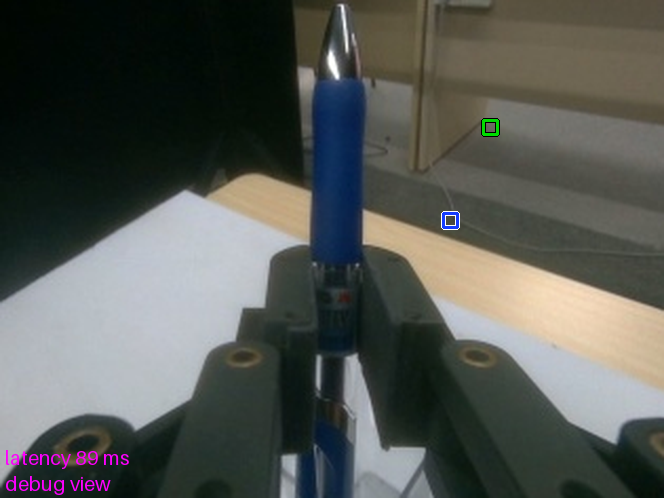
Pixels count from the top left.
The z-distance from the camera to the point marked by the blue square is 5.3 ft.
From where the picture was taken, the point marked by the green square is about 7.0 ft away.
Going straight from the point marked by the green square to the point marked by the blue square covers 2.4 ft.
